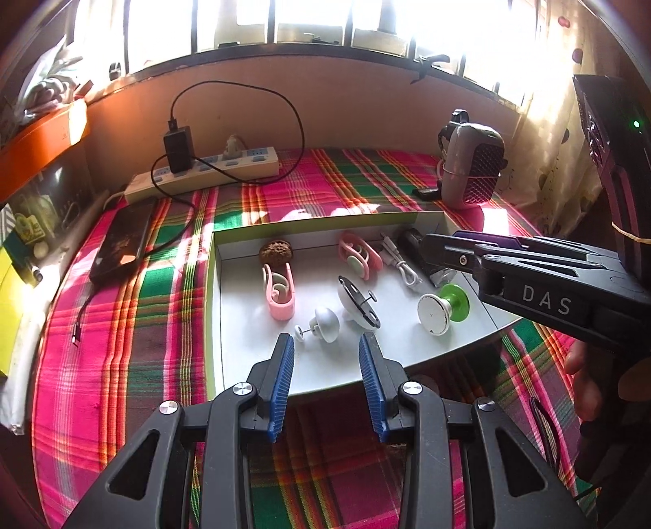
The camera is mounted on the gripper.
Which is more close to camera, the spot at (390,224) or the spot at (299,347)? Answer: spot at (299,347)
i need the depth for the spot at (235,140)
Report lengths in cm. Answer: 34.1
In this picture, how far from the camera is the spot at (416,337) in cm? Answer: 18.4
